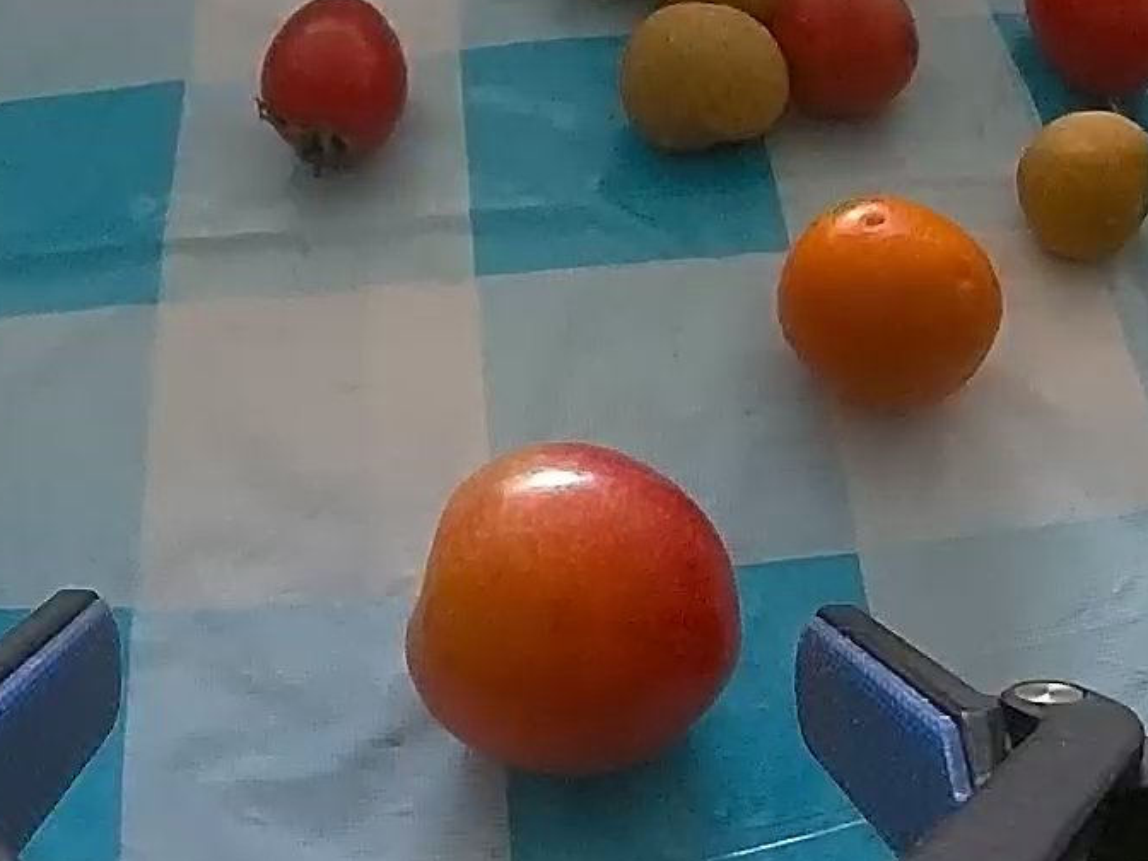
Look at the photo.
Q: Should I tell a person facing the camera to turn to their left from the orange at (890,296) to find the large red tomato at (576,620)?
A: no
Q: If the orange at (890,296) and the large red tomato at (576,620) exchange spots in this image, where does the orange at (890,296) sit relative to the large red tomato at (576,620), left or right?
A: left
